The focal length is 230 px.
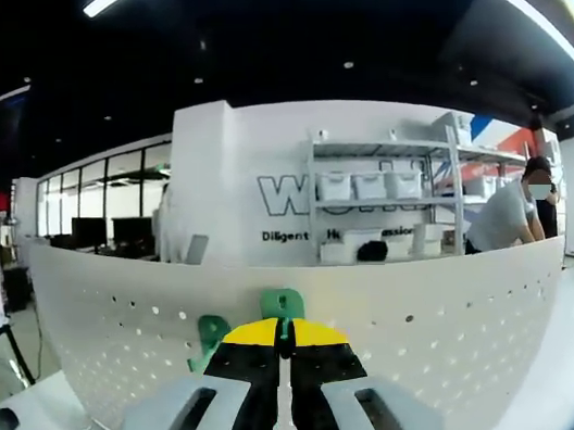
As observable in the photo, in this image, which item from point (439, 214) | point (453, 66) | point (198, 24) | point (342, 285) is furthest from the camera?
point (439, 214)

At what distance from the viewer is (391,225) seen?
8.196 feet

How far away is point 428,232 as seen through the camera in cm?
204.9

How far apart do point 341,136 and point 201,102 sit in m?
1.79

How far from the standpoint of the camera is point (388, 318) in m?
0.13

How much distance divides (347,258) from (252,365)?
2238mm

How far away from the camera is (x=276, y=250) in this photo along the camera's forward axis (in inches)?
104.27

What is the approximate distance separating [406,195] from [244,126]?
204.6 cm

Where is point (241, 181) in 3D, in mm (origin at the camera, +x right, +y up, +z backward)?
(-540, 397, -2710)

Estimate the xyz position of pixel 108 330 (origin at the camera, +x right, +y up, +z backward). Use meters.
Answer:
(-0.175, -0.114, -0.153)

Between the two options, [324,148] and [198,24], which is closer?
[198,24]

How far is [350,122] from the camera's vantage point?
2554 mm

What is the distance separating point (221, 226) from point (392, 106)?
255.9 centimetres

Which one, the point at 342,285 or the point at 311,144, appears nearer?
the point at 342,285

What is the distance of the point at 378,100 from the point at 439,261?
117.95 inches

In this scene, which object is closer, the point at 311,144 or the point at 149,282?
the point at 149,282

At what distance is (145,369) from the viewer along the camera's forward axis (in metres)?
0.15

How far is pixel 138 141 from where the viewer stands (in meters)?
3.34

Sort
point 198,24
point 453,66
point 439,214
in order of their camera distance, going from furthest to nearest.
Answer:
point 439,214 > point 453,66 > point 198,24

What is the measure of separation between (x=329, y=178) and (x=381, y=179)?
484mm

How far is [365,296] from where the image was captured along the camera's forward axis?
0.420 feet

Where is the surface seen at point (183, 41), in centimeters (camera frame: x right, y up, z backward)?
(-91.6, 153.6, -145.5)

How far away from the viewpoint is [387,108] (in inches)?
98.09
